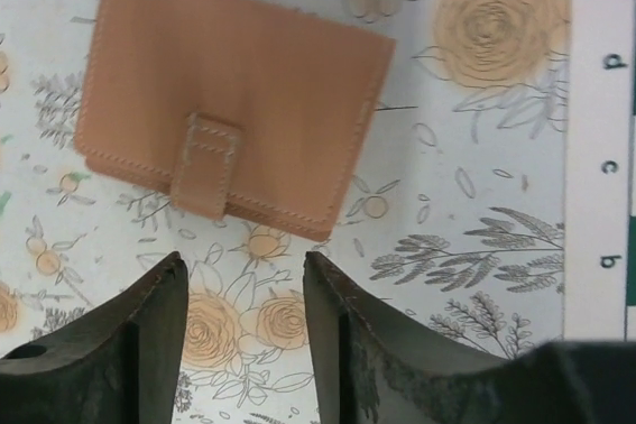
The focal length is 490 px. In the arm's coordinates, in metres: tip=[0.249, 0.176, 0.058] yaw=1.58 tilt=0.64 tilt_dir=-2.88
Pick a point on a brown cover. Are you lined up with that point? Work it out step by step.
Brown cover: pixel (234, 81)
Where the gripper would land if lowered vertically: (263, 227)
Offset right in the picture ≈ -0.010 m
Offset up in the picture ≈ 0.054 m
Picture right, in the arm's axes = (cos(yaw), sin(yaw)) = (cos(1.58), sin(1.58)) = (-0.009, 1.000)
Picture up, in the arm's axes = (-sin(yaw), cos(yaw)) = (-1.000, -0.009)
Move = offset right * picture right + offset up * picture up = -0.010 * (-0.009, 1.000) + 0.054 * (-1.000, -0.009) = (-0.054, -0.010) m
Target = tip + move = (0.249, 0.176) + (-0.054, -0.010) = (0.195, 0.166) m
Distance to move = sqrt((-0.054)^2 + (-0.010)^2) = 0.055 m
Lined up (within 0.02 m)? 0.055 >= 0.02, so no
